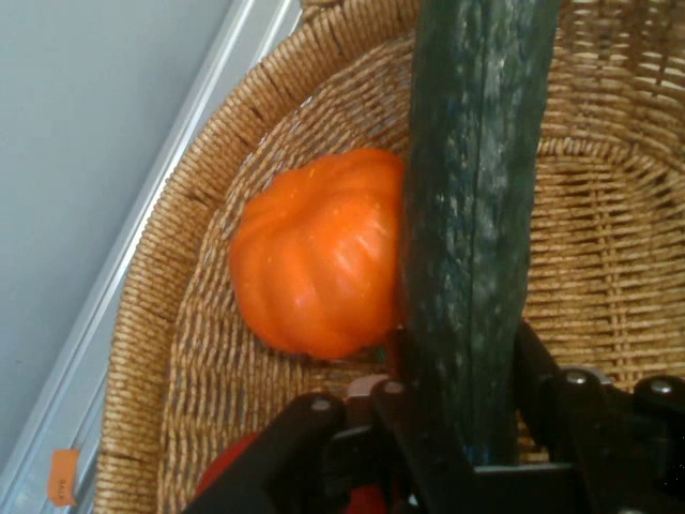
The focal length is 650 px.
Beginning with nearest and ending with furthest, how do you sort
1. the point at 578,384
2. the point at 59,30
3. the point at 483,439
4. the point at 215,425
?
1. the point at 578,384
2. the point at 483,439
3. the point at 215,425
4. the point at 59,30

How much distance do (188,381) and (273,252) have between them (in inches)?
2.43

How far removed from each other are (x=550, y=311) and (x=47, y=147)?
0.299 meters

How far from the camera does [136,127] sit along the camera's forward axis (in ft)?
1.376

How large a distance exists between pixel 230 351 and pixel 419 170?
120mm

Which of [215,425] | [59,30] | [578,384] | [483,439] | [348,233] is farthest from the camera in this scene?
[59,30]

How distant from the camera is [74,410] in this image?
402mm

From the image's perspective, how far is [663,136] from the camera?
0.231m

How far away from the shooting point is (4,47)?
0.360m

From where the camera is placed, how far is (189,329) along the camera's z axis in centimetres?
24.2

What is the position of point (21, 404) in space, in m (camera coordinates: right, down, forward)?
(-0.202, 0.093, 0.411)

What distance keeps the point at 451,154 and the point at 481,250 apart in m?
0.024

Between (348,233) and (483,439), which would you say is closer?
(483,439)

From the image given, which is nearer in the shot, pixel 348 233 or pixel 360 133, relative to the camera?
pixel 348 233

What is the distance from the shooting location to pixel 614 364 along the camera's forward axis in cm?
22.1

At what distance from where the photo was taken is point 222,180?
250mm

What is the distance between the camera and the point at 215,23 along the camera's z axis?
43.9 centimetres

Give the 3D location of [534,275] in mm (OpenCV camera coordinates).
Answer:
(71, 7, 240)

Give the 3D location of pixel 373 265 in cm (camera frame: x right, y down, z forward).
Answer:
(0.9, 0.3, 19.8)

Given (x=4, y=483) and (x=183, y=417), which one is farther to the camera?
(x=4, y=483)

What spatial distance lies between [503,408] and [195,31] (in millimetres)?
352

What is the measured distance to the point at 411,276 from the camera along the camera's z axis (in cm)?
16.9
